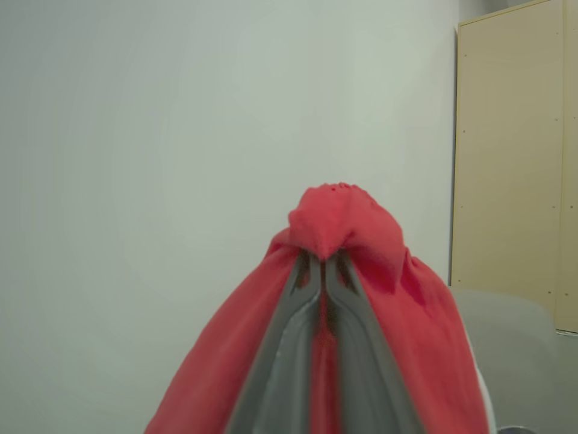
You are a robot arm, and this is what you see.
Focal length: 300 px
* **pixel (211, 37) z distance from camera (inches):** 22
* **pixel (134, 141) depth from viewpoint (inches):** 19
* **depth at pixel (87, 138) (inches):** 18
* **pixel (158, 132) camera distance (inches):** 20
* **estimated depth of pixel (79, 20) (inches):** 17
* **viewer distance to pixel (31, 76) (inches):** 16
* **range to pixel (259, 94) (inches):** 25
